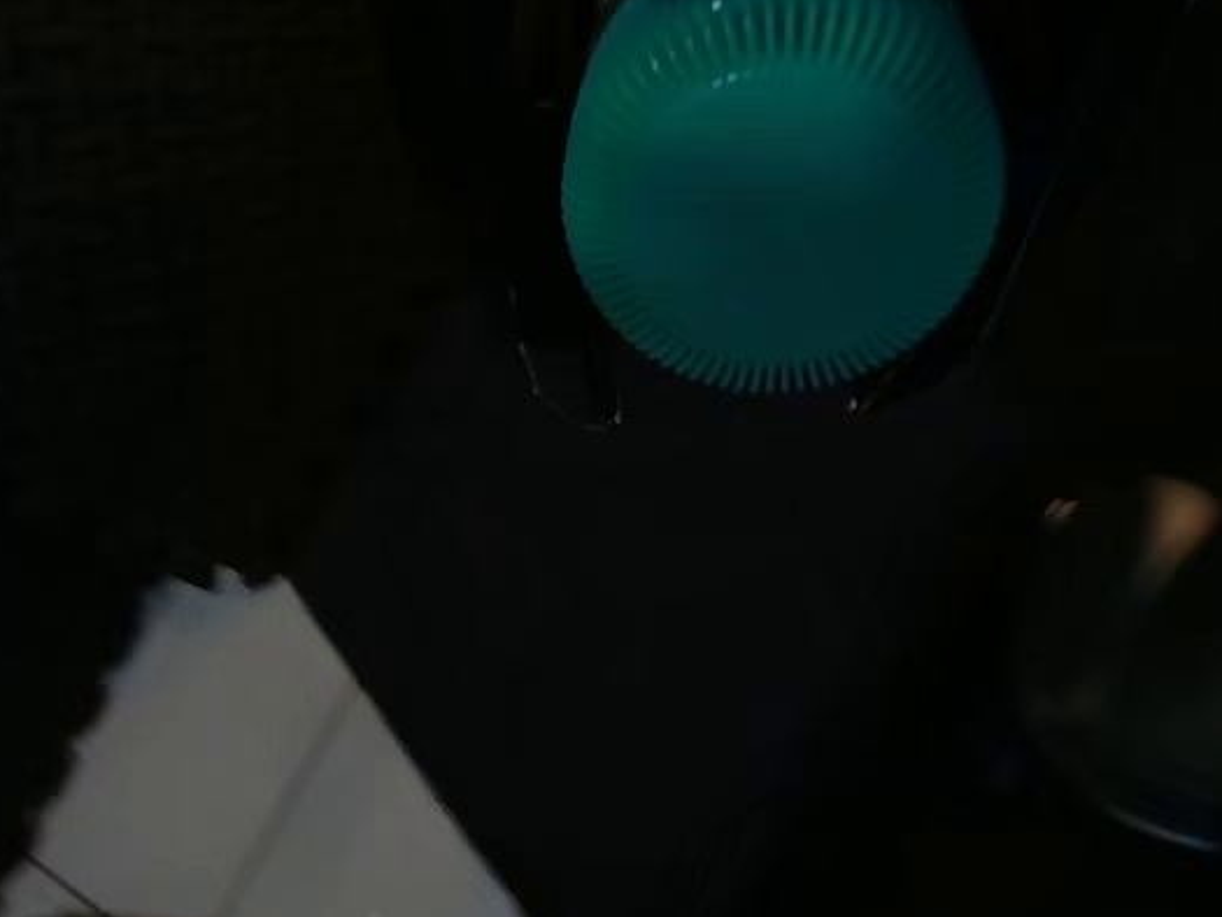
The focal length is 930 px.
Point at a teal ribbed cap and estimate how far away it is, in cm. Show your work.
Location: (783, 185)
Opposite edges: (564, 166), (1004, 166)
Size in pixels = 1004 - 564 = 440 px
Real size: about 3.2 cm
Depth = focal length * real size / size in pixels = 930 * 3.2 / 440 = 6.8 cm
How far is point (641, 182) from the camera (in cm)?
6.4
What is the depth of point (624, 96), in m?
0.062
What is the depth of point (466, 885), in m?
0.612
